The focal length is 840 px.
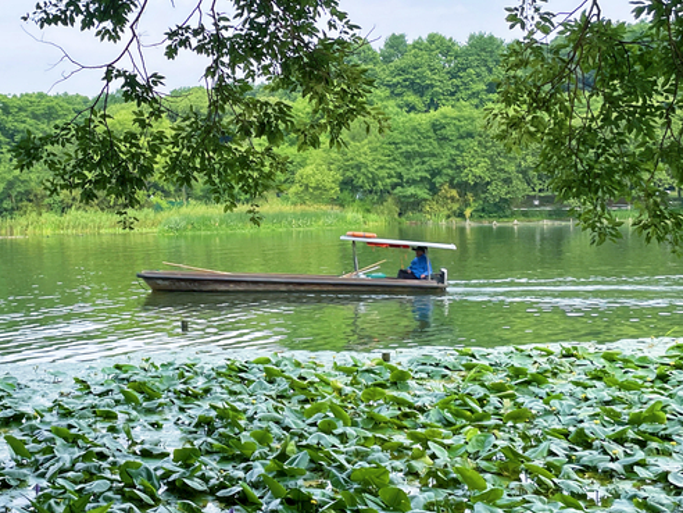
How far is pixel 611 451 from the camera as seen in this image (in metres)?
4.93

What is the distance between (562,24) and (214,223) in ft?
110

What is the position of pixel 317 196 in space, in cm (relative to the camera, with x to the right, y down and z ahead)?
(-151, -354, 4948)

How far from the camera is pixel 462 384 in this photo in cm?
662

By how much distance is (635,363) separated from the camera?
7.81 meters

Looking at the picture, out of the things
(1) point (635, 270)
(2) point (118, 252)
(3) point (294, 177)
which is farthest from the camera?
(3) point (294, 177)

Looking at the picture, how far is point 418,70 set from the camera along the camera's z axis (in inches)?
2556

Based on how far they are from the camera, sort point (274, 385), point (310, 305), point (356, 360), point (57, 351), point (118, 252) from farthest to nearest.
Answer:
1. point (118, 252)
2. point (310, 305)
3. point (57, 351)
4. point (356, 360)
5. point (274, 385)

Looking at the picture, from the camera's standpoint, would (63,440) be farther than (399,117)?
No

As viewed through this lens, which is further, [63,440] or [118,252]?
[118,252]

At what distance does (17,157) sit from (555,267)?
71.2 ft

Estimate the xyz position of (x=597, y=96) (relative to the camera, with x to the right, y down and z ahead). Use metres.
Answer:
(1.61, -1.03, 5.60)

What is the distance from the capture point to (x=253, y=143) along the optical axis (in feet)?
18.2

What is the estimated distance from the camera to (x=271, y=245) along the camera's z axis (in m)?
33.3

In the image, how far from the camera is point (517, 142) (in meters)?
5.57

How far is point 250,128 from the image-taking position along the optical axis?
5357 millimetres

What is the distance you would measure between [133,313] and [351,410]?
11154mm

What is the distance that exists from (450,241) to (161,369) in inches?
1185

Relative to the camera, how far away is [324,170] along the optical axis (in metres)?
48.3

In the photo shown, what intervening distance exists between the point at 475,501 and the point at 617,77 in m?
2.65

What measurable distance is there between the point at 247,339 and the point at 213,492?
376 inches

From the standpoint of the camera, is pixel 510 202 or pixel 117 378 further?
pixel 510 202

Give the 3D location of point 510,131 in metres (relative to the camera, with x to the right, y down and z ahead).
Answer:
(1.04, -0.80, 5.45)
